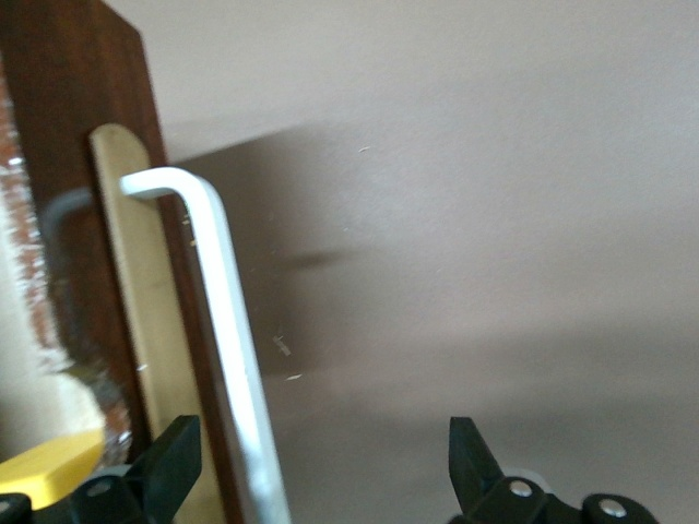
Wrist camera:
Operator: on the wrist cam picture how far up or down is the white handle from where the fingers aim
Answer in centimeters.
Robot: 9.4 up
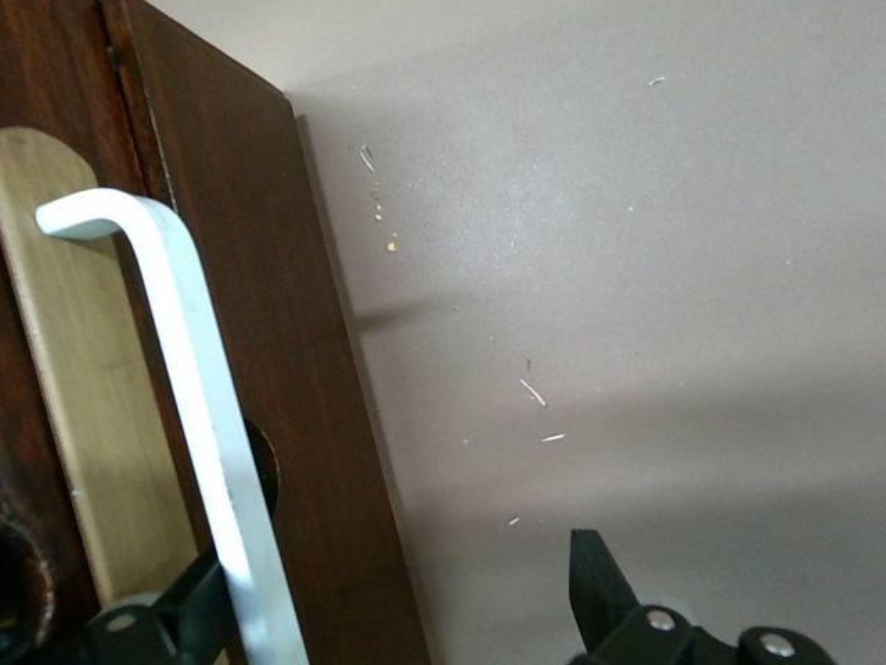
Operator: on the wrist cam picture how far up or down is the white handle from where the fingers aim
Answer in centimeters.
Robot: 9.5 up
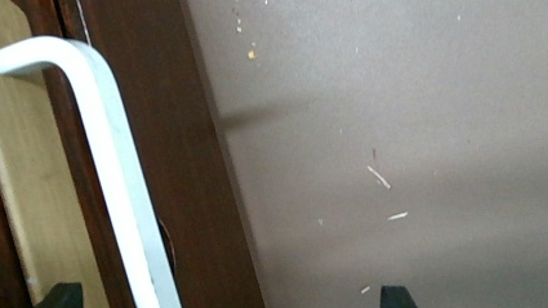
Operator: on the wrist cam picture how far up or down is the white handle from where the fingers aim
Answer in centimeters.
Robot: 7.6 up
